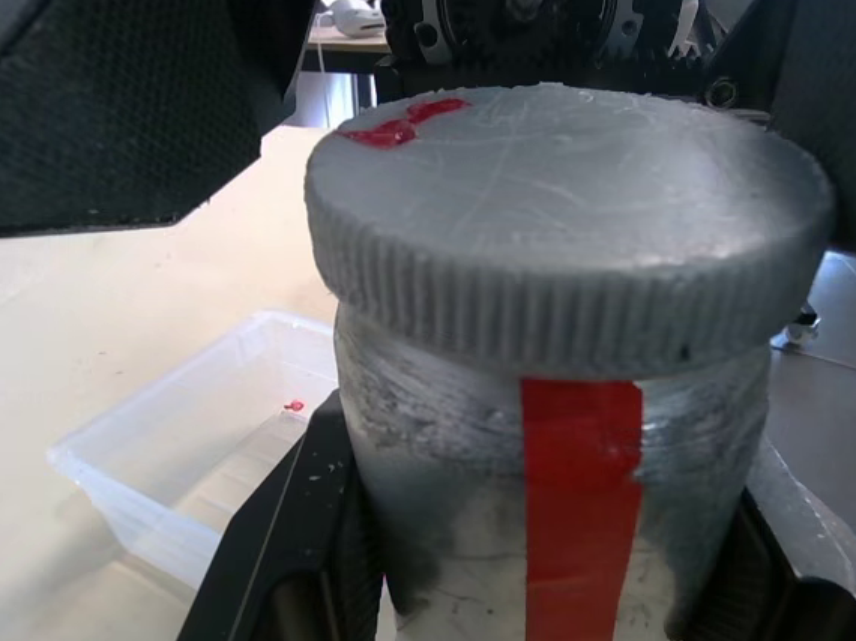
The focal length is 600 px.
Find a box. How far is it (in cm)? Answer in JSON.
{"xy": [192, 461], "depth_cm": 23.7}
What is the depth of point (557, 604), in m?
0.06
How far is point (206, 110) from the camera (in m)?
0.06
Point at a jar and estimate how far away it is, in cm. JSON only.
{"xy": [566, 490], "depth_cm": 5.5}
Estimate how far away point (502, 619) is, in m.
0.07
